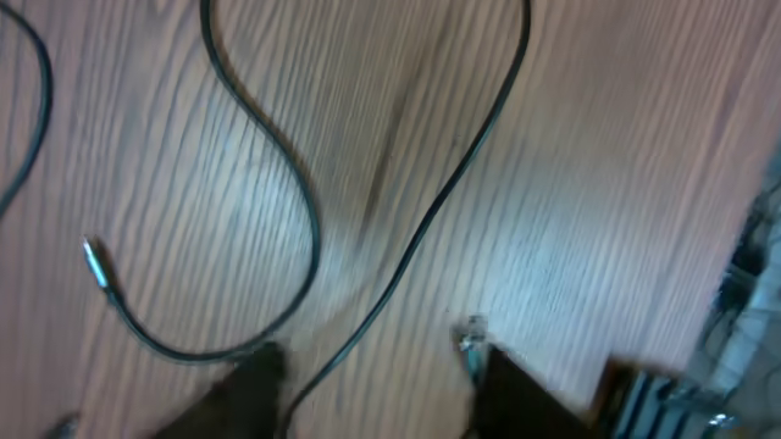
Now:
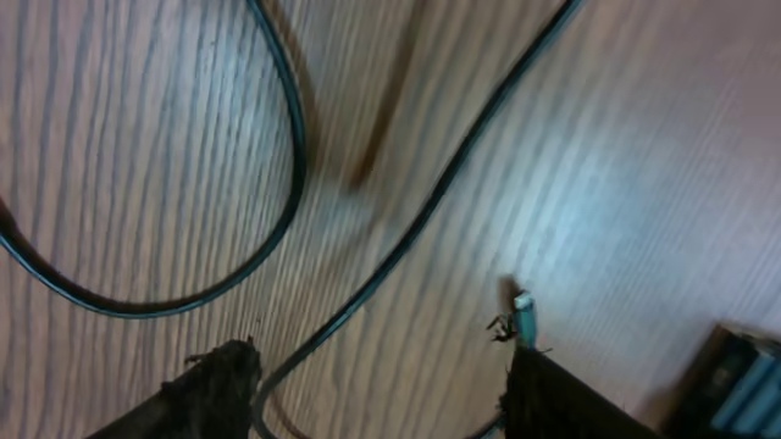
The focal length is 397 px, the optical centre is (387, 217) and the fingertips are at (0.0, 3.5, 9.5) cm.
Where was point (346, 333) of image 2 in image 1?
[345, 369]
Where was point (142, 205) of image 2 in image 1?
[210, 283]
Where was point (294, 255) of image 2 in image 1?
[310, 313]
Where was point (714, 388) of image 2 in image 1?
[615, 405]
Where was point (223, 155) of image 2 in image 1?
[266, 248]
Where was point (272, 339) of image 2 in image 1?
[292, 377]
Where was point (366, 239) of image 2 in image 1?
[358, 300]
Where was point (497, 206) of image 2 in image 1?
[444, 273]
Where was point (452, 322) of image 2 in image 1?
[419, 362]
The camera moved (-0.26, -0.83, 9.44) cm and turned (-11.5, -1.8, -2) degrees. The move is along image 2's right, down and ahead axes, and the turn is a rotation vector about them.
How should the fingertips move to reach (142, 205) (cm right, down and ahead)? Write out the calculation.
Same point in image 1: (210, 283)
Lens distortion: small
Without the rotation = (210, 283) rotated by (11.5, 1.8, 2) degrees = (226, 197)
Parallax in x = 226 - 142 = 84 px
Pixels from centre = 226 - 387 = -161 px
Depth = (focal length × move right - pixels from centre × move ahead) / parallax = (397 × (-0.26) - (-161) × 9.44) / 84 = (-103.22 - (-1519.84)) / 84 = 1416.62 / 84 = 16.9 cm
Right of the camera = (x - centre x) × depth / focal length = (142 - 387) × 16.9 / 397 = -10.4 cm
Down from the camera = (y - centre y) × depth / focal length = (205 - 217) × 16.9 / 397 = -0.5 cm
From the fingertips = (right, down, depth) - fingertips = (-10.4, -0.5, 16.9) - (0.0, 3.5, 9.5) = (-10.4, -4.0, 7.4) cm
Would the fingertips close on that exact spot? no
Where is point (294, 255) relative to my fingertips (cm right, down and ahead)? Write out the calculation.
Same point in image 1: (310, 313)
Lens distortion: small
Without the rotation = (310, 313) rotated by (11.5, 1.8, 2) degrees = (323, 229)
Parallax in x = 323 - 294 = 29 px
Pixels from centre = 323 - 387 = -64 px
Depth = (focal length × move right - pixels from centre × move ahead) / parallax = (397 × (-0.26) - (-64) × 9.44) / 29 = (-103.22 - (-604.16)) / 29 = 500.94 / 29 = 17.3 cm
Right of the camera = (x - centre x) × depth / focal length = (294 - 387) × 17.3 / 397 = -4.1 cm
Down from the camera = (y - centre y) × depth / focal length = (255 - 217) × 17.3 / 397 = 1.7 cm
From the fingertips = (right, down, depth) - fingertips = (-4.1, 1.7, 17.3) - (0.0, 3.5, 9.5) = (-4.1, -1.8, 7.8) cm
Would the fingertips close on that exact spot? no
